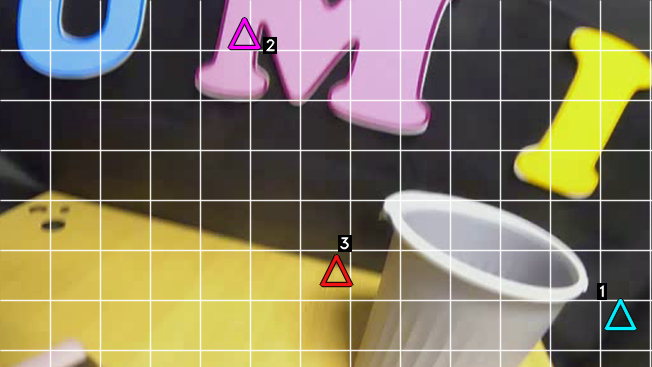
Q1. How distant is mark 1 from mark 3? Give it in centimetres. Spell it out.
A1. sixty-three centimetres

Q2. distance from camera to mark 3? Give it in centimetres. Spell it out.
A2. seventy-six centimetres

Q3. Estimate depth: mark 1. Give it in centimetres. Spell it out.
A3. sixty-five centimetres

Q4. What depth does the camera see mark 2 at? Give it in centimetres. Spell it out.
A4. sixty-three centimetres

